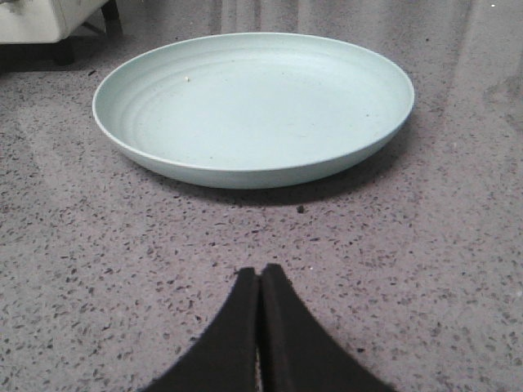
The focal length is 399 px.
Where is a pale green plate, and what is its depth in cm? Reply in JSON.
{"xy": [252, 105], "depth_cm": 28.5}
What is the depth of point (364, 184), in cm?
21.6
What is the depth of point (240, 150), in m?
0.241
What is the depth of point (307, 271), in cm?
17.0
